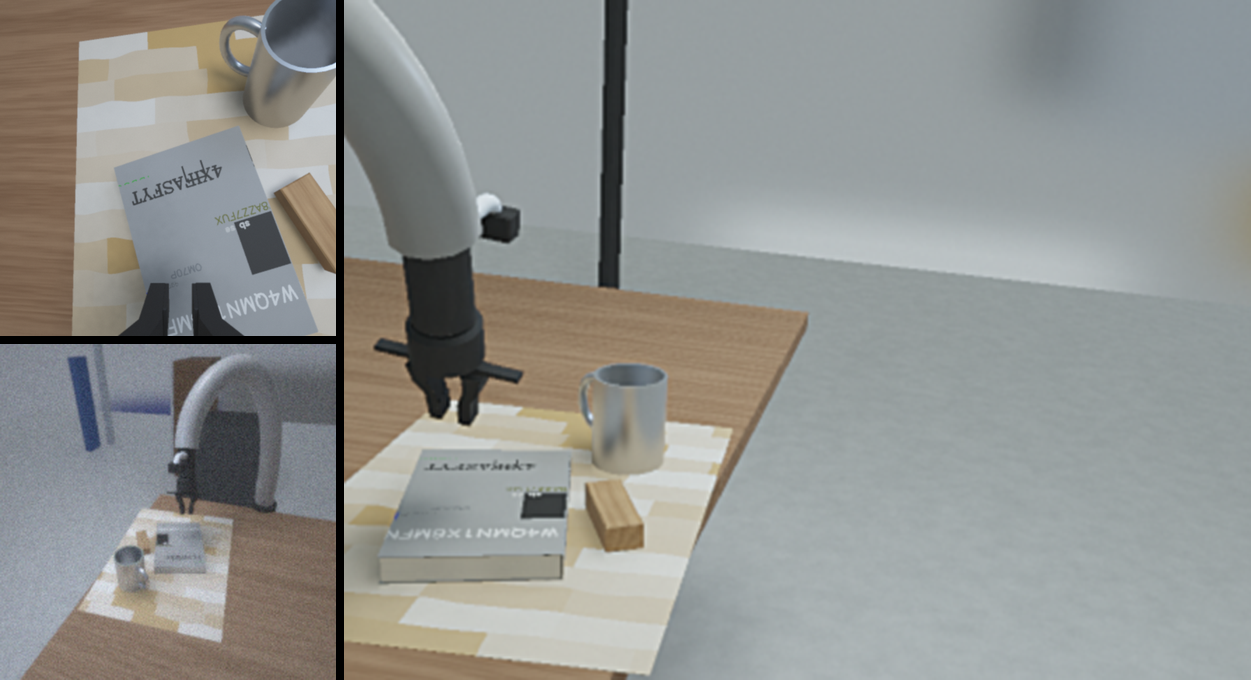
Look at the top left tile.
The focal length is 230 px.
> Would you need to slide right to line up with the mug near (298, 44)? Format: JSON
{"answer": true}
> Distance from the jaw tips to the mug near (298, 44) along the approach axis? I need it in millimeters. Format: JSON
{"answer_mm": 128}
